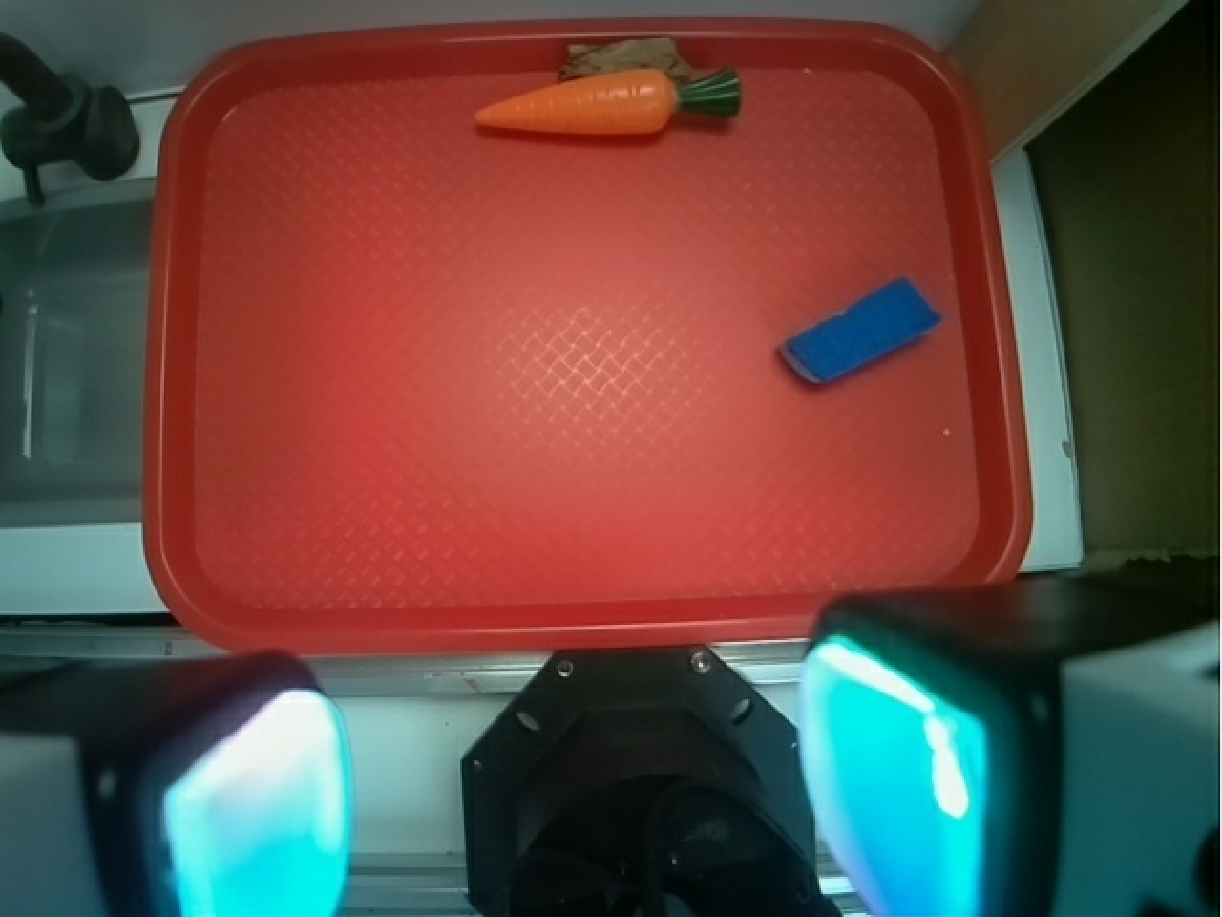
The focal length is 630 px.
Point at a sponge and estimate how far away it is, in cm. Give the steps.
Location: (892, 316)
Endpoints: (847, 311), (874, 359)
Size in pixels = √((874 - 847)² + (359 - 311)²) = 55 px
True size ≈ 2.7 cm
Depth = focal length · true size / size in pixels = 630 · 2.7 / 55 = 30.9 cm
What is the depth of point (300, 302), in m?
0.30
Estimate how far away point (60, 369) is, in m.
0.31
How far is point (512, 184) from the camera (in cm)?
31.1
